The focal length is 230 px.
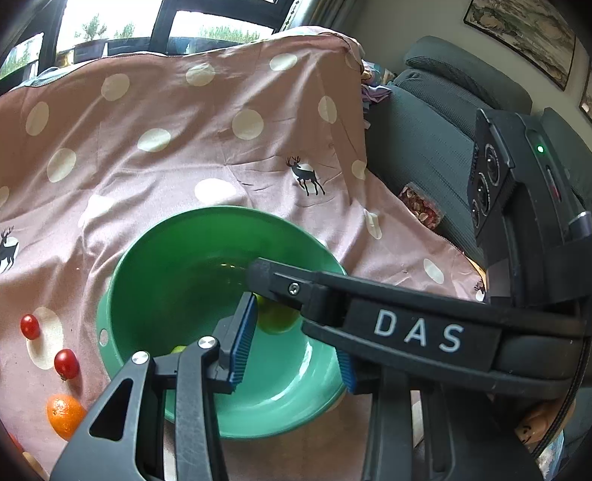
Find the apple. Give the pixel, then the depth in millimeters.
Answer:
[276, 321], 116 millimeters

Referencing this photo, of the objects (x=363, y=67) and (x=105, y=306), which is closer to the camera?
(x=105, y=306)

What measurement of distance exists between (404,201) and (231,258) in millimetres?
451

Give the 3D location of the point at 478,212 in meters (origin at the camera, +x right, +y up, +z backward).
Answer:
(0.110, 0.017, -0.107)

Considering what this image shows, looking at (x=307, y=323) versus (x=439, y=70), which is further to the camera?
(x=439, y=70)

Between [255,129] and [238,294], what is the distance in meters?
0.356

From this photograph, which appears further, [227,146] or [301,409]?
[227,146]

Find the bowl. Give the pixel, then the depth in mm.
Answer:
(206,216), 218 mm

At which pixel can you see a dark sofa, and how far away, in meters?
(428, 145), 0.545 meters

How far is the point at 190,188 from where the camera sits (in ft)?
1.110

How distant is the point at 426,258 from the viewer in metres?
0.478

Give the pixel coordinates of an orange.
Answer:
[66,415]

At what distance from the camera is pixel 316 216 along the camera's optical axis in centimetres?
41.4

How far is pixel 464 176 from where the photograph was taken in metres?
0.496

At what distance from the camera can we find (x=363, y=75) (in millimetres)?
546

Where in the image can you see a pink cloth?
(183, 154)

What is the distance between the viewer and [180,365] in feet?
0.205

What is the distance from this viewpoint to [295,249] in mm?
248

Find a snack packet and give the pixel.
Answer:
(420, 207)

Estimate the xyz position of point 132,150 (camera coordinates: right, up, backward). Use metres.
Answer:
(-0.298, 0.165, -0.320)

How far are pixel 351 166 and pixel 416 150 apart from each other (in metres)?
0.210

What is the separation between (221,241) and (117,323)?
143 millimetres

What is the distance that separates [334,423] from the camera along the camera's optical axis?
0.174 metres
